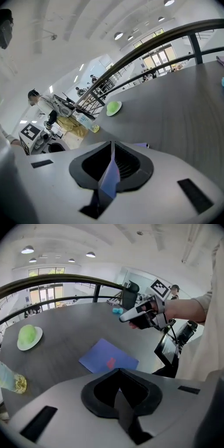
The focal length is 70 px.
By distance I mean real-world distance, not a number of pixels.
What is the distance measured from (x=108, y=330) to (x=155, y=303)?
11.84 inches

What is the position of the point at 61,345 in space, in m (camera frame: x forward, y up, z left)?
(0.259, -0.041, 0.227)

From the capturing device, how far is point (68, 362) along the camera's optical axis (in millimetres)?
223

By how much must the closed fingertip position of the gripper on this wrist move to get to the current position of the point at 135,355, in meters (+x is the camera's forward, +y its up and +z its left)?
(0.219, -0.051, -0.105)

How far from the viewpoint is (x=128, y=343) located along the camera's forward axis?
37.6 centimetres

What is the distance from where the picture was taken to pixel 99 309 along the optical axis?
1.987 ft

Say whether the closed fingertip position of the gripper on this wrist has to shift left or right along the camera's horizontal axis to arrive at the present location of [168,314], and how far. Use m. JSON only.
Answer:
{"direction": "right", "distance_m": 0.181}

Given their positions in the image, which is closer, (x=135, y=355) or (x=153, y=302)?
(x=153, y=302)

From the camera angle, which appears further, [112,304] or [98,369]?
[112,304]

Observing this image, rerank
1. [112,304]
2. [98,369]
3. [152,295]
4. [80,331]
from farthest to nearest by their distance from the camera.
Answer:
[112,304]
[80,331]
[98,369]
[152,295]

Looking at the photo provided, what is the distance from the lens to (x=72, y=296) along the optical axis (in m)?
0.572

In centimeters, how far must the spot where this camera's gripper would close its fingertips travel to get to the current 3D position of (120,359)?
19.3

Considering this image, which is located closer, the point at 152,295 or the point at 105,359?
the point at 152,295

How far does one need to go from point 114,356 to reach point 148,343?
0.951 feet

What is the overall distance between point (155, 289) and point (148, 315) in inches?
3.62

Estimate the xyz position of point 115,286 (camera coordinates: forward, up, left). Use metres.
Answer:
(0.843, 0.737, -0.033)

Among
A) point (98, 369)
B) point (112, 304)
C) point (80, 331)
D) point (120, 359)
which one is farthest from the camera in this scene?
point (112, 304)

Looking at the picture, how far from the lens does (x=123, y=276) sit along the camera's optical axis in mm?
3169

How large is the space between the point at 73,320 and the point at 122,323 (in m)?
0.356

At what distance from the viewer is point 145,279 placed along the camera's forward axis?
8.673 ft

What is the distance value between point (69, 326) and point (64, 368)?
238mm

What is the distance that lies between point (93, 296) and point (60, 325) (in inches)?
23.30

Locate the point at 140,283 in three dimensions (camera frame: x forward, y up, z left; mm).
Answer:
(2901, 2987, -1508)

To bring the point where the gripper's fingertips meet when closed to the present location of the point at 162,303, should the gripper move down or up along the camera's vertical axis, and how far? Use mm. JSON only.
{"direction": "up", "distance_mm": 157}

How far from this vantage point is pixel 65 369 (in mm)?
201

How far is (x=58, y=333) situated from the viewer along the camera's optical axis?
29.7cm

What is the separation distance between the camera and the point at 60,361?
0.215 metres
